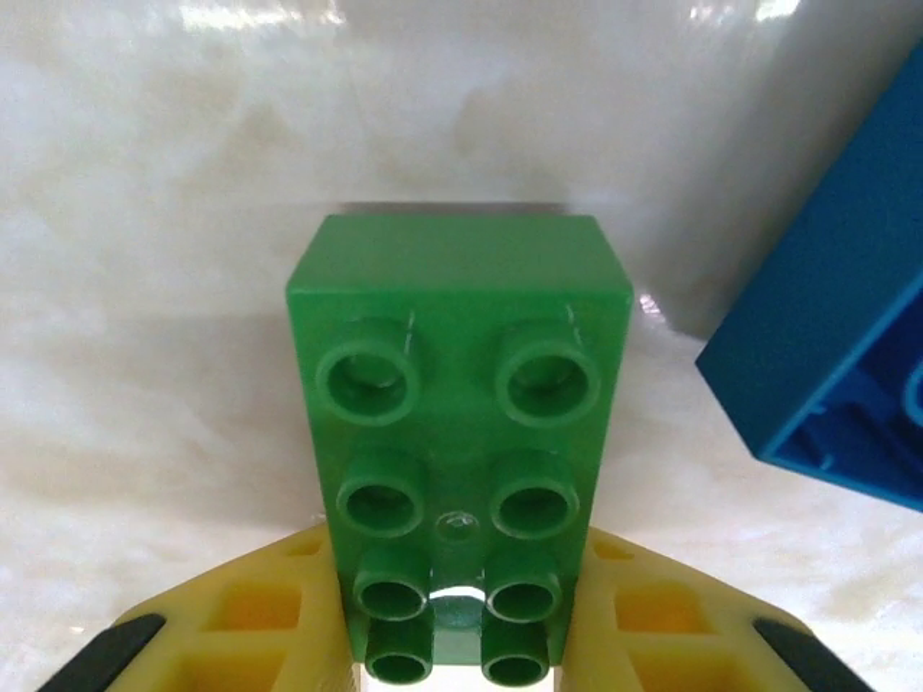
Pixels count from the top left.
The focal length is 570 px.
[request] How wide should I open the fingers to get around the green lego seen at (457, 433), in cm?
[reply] Somewhere near 3.2 cm.
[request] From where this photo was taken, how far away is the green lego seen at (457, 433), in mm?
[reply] The depth is 62 mm.
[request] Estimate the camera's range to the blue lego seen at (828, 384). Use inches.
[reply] 2.2 in, roughly.
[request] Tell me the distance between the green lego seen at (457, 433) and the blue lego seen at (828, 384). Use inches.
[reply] Roughly 1.5 in.
